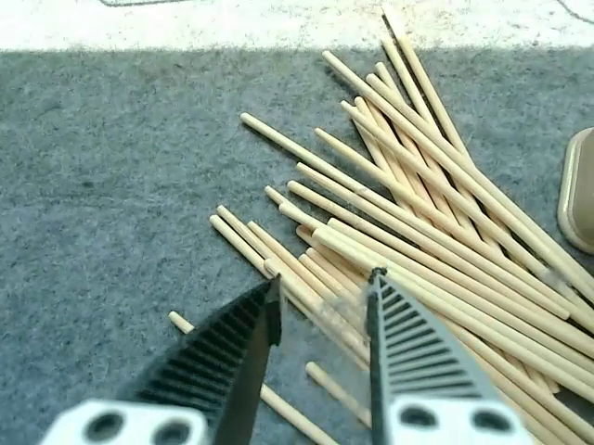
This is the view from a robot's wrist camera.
[request] How much is the distance from the spot at pixel x=520, y=404 to the spot at pixel x=321, y=362 in centimeters? Roughly is fine. Answer in JSON.
[reply] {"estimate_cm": 9}
[request] How far away does the spot at pixel x=306, y=337 sit from the point where this was shot in centimeters? Roughly is fine. Answer in JSON.
[reply] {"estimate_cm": 20}
[request] If I'm looking through this camera, how far away is the spot at pixel x=558, y=183 in centimeters? Roughly is fine. Answer in JSON.
[reply] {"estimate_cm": 22}
[request] depth of the spot at pixel x=520, y=404
Answer in centimeters. Roughly is fine. Answer in JSON.
[reply] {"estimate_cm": 18}
[request] Is the spot at pixel x=321, y=362 nearer to the camera than the spot at pixel x=468, y=86, or the other way round? Answer in JSON.
[reply] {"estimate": "spot at pixel x=321, y=362"}
[request] What's the distance to the spot at pixel x=262, y=17 from the camera position in centimeters? Roughly is fine. Answer in JSON.
[reply] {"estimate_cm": 28}
[request] Give me the depth of the spot at pixel x=403, y=323. Answer in centimeters. Roughly is fine. Answer in JSON.
[reply] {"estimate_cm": 11}
